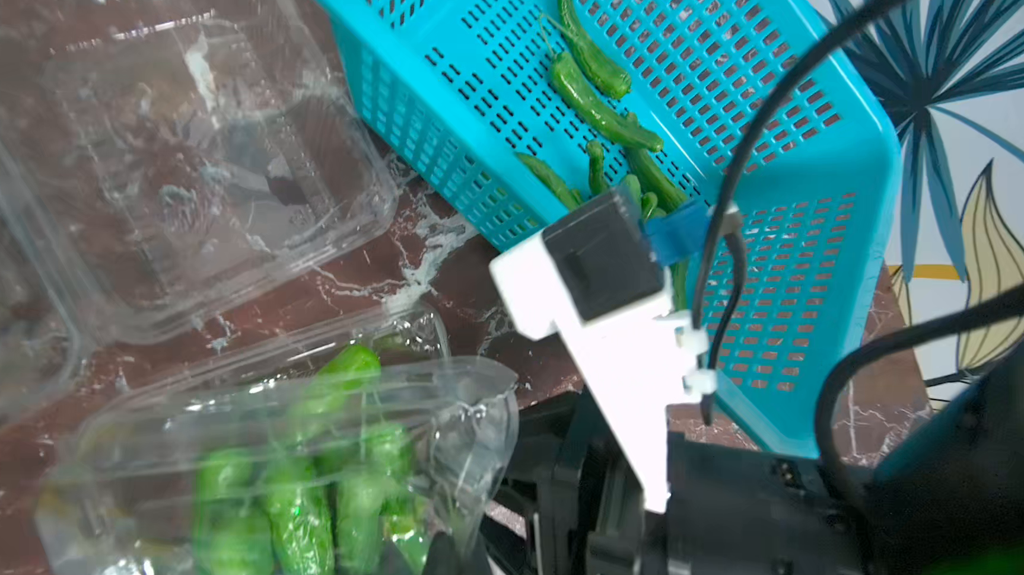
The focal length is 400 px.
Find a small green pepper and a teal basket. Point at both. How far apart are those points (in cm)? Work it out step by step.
Small green pepper: at (613, 126), depth: about 31.1 cm
Teal basket: at (442, 40), depth: about 28.3 cm
Offset in the image plane: about 13.9 cm
Depth offset = 31.1 - 28.3 = 2.8 cm
Distance = sqrt(offset in the image plane^2 + depth offset^2) = sqrt(13.9^2 + 2.8^2) = 14.2 cm
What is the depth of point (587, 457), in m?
0.14
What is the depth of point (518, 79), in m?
0.30
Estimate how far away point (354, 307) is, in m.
0.24
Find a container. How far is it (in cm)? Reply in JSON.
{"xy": [154, 121], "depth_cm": 21.7}
